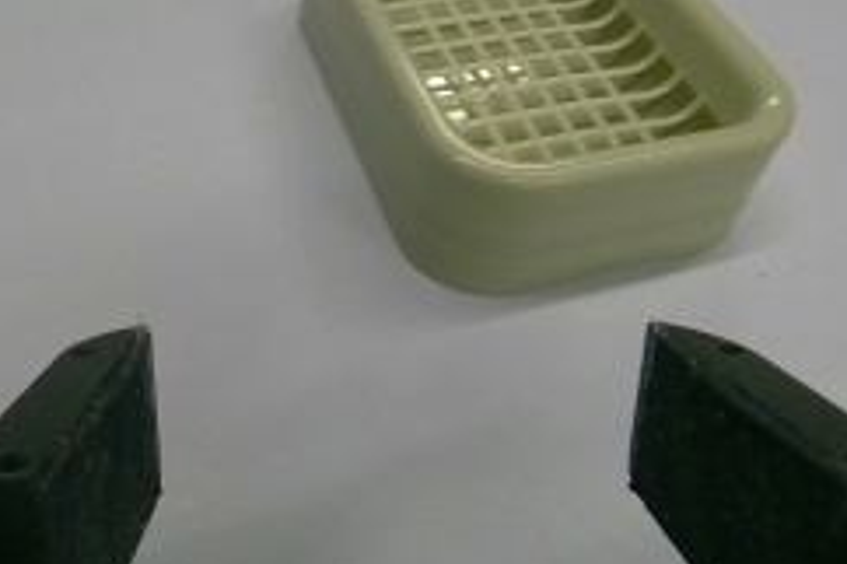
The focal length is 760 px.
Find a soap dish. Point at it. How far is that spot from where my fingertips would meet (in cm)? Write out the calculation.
Where the fingertips would meet: at (383, 383), depth ≈ 11.4 cm
Soap dish: at (544, 85), depth ≈ 18.4 cm
Forward = object depth - fingertip depth = 18.4 - 11.4 = 7.0 cm
Right of the fingertips ≈ 4.5 cm
Down from the fingertips ≈ -6.8 cm
Straight-line distance = √(forward² + right² + down²) = √(7.0² + 4.5² + (-6.8)²) = 10.7 cm
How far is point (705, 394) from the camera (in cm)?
8.5
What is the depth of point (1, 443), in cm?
7.2
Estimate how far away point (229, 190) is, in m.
0.185
